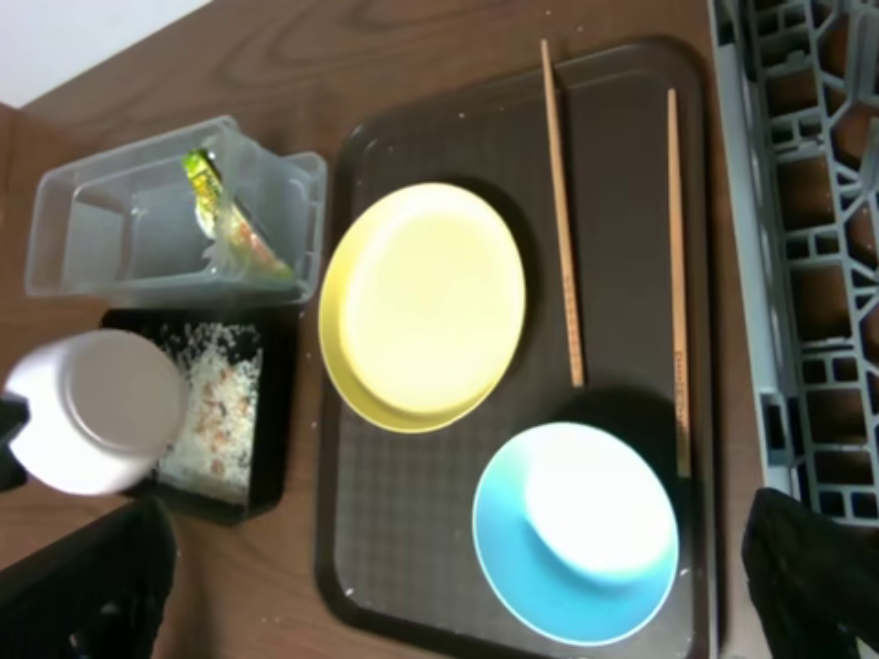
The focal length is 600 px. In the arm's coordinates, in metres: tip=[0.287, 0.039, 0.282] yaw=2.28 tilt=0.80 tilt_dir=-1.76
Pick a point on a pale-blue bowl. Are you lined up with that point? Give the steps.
Pale-blue bowl: at (581, 610)
Going straight down, the gripper lands at: (721, 462)
Gap right in the picture ~ -0.076 m
Gap up in the picture ~ -0.085 m
Picture right, in the arm's axes = (cos(yaw), sin(yaw)) = (cos(2.28), sin(2.28)) = (-0.651, 0.759)
Picture up, in the arm's axes = (-sin(yaw), cos(yaw)) = (-0.759, -0.651)
Move = gap right * picture right + gap up * picture up = -0.076 * (-0.651, 0.759) + (-0.085) * (-0.759, -0.651) = (0.114, -0.002) m
New position = tip + move = (0.287, 0.039) + (0.114, -0.002) = (0.401, 0.037) m
Distance to move = sqrt(0.114**2 + (-0.002)**2) = 0.114 m
Lined up (within 0.02 m)? 0.114 >= 0.02, so no
